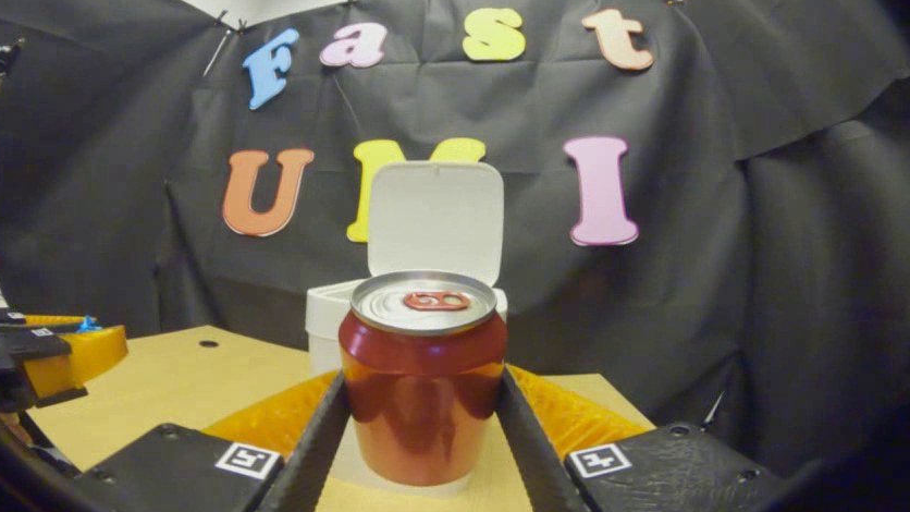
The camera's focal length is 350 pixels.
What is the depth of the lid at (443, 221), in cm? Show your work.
Physical size ≈ 19.3 cm
Edge pixels: (369, 217), (503, 225)
Apparent size = √((503 − 369)² + (225 − 217)²) = 134 px
Distance from the camera = focal length × physical size ÷ apparent size = 350 × 19.3 ÷ 134 = 50.4 cm
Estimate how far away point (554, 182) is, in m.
0.784
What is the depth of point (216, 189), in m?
0.973
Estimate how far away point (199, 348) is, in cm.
71.7
